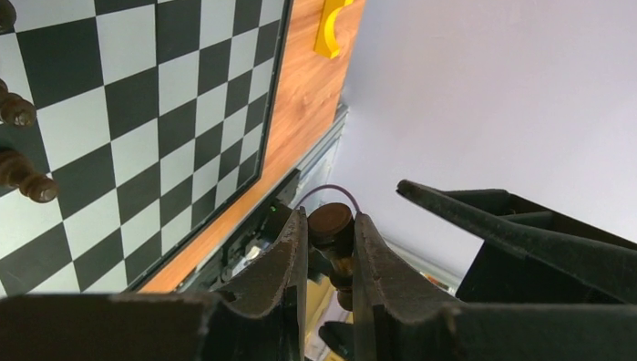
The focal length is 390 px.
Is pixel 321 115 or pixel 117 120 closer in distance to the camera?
pixel 117 120

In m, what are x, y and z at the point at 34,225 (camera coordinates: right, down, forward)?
(-0.145, 0.023, 0.207)

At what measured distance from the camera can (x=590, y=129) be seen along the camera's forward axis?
61.7 cm

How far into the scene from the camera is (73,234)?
23.5cm

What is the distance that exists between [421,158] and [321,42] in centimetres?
39.3

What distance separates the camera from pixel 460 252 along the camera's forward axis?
0.886 meters

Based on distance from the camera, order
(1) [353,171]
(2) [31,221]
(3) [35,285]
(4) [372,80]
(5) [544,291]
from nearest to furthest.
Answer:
(5) [544,291] < (2) [31,221] < (3) [35,285] < (4) [372,80] < (1) [353,171]

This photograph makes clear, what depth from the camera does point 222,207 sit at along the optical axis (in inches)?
16.19

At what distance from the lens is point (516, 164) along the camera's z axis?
70.9 centimetres

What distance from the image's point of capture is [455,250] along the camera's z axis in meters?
0.891

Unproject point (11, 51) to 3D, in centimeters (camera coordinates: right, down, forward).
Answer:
(-12.0, -5.0, 15.7)

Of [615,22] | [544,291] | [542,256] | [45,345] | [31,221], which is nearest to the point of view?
[45,345]

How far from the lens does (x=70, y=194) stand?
218 mm

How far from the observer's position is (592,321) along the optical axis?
3.3 cm

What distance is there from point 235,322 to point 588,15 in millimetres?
680

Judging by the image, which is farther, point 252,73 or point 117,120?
point 252,73

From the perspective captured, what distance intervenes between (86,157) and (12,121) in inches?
2.84

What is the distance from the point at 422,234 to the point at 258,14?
0.716m

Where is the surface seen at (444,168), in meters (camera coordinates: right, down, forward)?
(0.254, -0.025, 0.783)

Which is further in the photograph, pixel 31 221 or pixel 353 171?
pixel 353 171

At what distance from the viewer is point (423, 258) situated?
946mm

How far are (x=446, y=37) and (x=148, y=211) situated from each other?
0.551 m

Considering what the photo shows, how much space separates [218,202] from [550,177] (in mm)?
598
